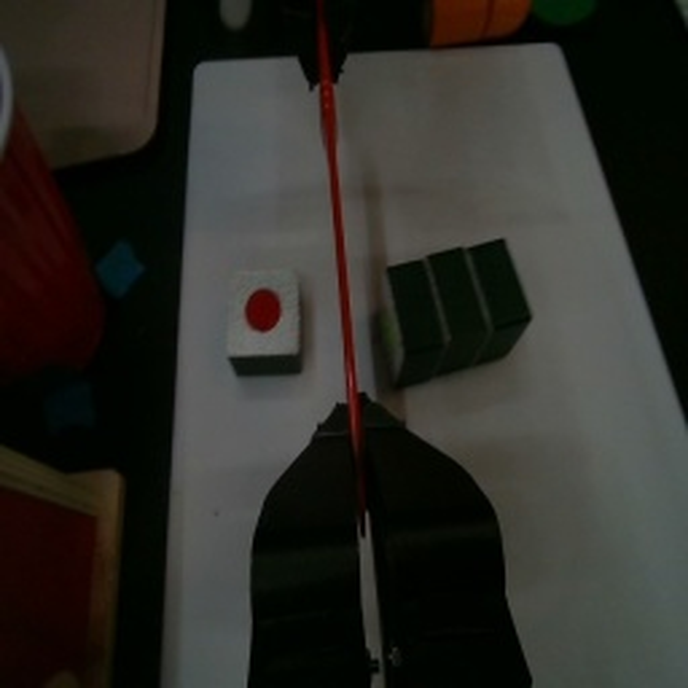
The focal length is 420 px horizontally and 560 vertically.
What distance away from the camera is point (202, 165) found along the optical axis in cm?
24.2

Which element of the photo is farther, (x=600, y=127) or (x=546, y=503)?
(x=600, y=127)

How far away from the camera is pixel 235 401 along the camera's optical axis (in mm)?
197

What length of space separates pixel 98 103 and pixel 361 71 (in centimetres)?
16.5

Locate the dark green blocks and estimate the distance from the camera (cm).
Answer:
[452, 305], 17.6 cm

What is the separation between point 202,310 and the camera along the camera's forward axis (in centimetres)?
21.3

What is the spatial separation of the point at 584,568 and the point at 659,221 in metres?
0.156

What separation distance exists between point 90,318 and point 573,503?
0.769ft

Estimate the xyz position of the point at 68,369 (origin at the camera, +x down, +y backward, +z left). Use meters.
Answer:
(0.009, -0.199, 0.135)

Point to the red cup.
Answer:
(38, 243)

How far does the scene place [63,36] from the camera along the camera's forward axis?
27.4 cm

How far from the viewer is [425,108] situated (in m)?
0.256

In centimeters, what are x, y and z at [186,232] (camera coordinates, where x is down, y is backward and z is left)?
(-4.7, -22.9, 8.8)

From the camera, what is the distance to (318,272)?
220mm

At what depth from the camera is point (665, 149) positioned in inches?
9.77

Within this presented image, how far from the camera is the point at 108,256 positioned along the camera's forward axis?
0.224 meters

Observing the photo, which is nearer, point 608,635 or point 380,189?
point 608,635

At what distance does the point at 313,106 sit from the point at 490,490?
0.194 m
